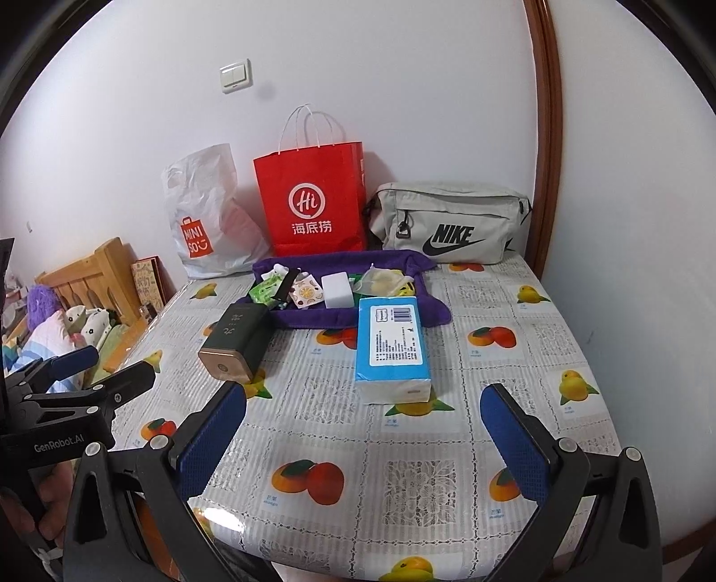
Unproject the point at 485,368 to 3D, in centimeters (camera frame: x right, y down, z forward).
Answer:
(17.8, 9.4, 36.9)

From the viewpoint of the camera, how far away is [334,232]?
2.020ft

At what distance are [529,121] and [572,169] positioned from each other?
0.568ft

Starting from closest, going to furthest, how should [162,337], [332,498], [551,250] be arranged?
[332,498] → [162,337] → [551,250]

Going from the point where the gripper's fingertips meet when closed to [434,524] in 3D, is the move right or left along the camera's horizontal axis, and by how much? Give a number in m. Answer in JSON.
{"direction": "right", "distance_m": 0.071}

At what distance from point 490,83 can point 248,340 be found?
0.78 meters

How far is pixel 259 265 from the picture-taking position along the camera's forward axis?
0.60 metres

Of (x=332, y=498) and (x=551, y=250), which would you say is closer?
(x=332, y=498)

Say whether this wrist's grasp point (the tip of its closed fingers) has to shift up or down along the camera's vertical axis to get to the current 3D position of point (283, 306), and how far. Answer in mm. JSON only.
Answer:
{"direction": "up", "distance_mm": 32}

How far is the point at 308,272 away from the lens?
0.62 metres

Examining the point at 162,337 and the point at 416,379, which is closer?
the point at 416,379

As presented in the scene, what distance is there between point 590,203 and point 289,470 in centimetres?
75.5

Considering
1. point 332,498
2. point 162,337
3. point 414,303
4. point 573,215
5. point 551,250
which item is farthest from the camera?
point 551,250

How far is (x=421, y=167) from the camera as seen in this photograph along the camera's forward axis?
63.1 cm

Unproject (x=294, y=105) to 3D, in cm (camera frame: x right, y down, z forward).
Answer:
(-17.5, -49.7, 54.4)

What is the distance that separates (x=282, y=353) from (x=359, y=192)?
382 mm

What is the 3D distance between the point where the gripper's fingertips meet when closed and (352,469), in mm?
206

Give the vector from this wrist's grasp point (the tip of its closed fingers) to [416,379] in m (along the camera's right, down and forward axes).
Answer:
(0.060, 0.051, 0.179)

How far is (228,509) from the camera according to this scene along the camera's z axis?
0.727ft

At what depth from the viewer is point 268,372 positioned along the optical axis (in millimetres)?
398

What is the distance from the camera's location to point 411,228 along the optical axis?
585 mm

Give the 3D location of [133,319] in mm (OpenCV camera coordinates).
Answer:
(-952, 64, 839)

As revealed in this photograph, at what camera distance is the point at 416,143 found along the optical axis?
1.952 ft

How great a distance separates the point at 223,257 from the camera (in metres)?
0.60

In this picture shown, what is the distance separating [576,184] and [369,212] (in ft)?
1.77

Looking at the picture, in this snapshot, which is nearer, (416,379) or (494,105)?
(416,379)

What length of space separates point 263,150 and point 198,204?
0.772 ft
